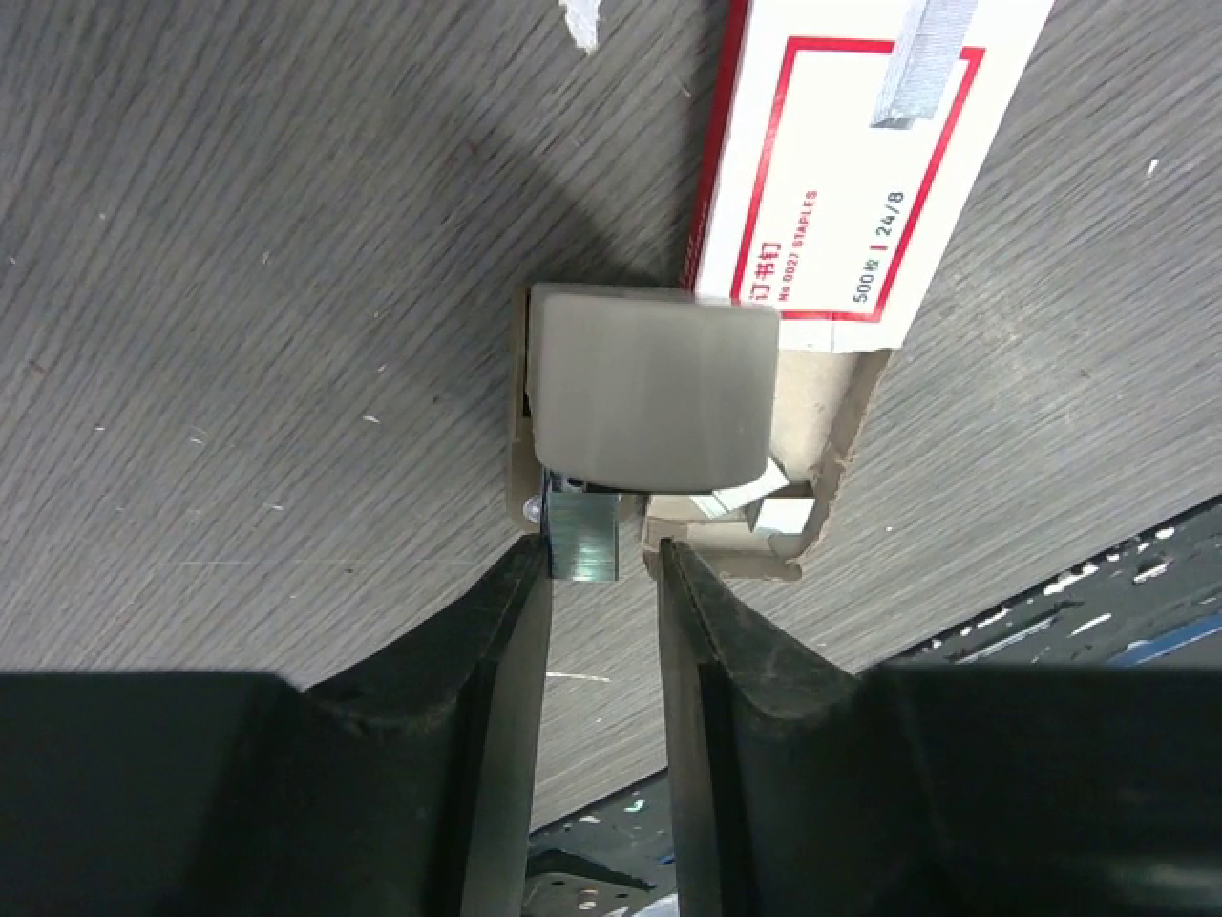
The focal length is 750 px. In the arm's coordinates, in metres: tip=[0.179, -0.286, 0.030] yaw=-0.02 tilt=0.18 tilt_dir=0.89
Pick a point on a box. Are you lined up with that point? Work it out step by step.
Box: pixel (860, 109)
Spot straight below the gripper: (600, 547)
Gap right in the image ≈ 0.035 m
Gap up in the image ≈ 0.081 m
Image right, in the arm's axes = (cos(yaw), sin(yaw)) = (cos(-0.02), sin(-0.02)) = (1.000, -0.020)
Image up, in the arm's axes = (-sin(yaw), cos(yaw)) = (0.020, 1.000)
Move = gap right × image right + gap up × image up = 0.035 × (1.000, -0.020) + 0.081 × (0.020, 1.000) = (0.037, 0.080) m
New position = tip + move = (0.179, -0.286) + (0.037, 0.080) = (0.216, -0.206) m
Distance to move = √(0.037² + 0.080²) = 0.088 m
Lined up (within 0.02 m)? 0.088 ≥ 0.02, so no
